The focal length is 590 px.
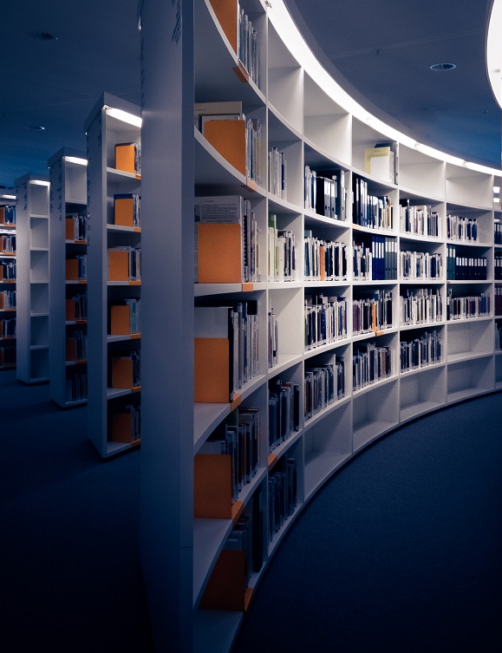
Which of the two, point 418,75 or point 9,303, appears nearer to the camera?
point 418,75

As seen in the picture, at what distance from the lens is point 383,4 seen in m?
3.22

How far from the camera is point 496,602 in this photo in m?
2.42

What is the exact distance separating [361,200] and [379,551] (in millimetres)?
2512

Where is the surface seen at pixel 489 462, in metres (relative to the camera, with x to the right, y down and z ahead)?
(1.71, 0.97, 4.23)

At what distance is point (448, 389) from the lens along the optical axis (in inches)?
253

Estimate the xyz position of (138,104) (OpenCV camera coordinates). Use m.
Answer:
(-1.05, -2.07, 5.35)

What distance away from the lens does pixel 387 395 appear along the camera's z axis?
5.21 metres

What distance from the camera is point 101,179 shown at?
13.7 ft

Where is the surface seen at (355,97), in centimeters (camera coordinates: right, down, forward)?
(71, -155, 383)

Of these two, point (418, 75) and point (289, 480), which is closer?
point (289, 480)

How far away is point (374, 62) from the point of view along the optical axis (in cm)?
406

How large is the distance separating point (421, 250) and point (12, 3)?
14.1ft

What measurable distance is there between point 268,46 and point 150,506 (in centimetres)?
219

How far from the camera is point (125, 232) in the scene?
4891 mm

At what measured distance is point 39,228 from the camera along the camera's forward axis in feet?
25.4

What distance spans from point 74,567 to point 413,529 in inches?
66.5

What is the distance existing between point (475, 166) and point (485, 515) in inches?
165

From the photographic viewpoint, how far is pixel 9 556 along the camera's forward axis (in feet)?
9.45

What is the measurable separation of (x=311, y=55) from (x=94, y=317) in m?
2.49

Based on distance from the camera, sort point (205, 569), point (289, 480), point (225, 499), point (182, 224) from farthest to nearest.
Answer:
point (289, 480)
point (225, 499)
point (205, 569)
point (182, 224)

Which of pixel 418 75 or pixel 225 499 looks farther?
pixel 418 75

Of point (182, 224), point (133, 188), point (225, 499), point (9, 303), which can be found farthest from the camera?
point (9, 303)
